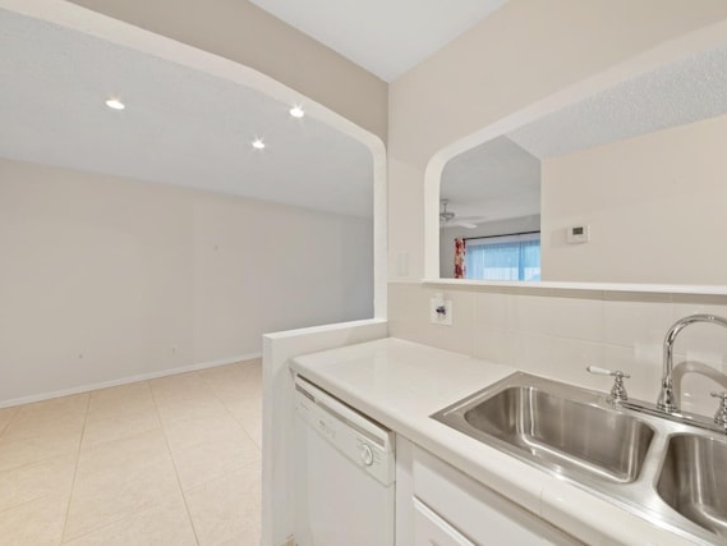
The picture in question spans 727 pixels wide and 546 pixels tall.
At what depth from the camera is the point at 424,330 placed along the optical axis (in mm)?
1529

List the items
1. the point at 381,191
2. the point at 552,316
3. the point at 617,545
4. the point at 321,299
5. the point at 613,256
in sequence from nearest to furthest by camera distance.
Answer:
the point at 617,545 < the point at 552,316 < the point at 381,191 < the point at 613,256 < the point at 321,299

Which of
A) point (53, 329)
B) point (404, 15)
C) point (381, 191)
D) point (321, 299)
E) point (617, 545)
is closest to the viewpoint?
point (617, 545)

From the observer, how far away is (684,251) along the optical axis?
74.2 inches

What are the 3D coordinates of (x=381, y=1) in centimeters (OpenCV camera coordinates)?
(8, -113, 123)

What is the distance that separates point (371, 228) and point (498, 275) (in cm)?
275

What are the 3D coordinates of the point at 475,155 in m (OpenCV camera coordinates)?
(1.02, -1.06, 2.66)

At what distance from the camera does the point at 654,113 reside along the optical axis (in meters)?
1.62

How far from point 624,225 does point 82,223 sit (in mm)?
4993

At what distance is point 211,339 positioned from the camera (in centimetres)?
400

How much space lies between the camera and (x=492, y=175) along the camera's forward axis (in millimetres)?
3217

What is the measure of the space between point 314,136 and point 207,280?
2.62 metres

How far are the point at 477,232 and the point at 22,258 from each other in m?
6.68

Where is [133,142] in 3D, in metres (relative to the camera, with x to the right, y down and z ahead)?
(-1.97, -1.12, 2.55)

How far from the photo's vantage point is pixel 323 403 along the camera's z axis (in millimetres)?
1073

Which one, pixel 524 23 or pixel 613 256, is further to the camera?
pixel 613 256

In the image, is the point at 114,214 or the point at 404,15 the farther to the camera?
the point at 114,214

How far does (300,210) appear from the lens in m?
4.94

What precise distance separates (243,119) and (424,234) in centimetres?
161

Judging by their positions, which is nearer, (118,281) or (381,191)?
(381,191)

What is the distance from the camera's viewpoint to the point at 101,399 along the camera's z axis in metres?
2.94

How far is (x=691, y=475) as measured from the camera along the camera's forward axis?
0.73m

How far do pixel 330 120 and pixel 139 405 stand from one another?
3.08 m
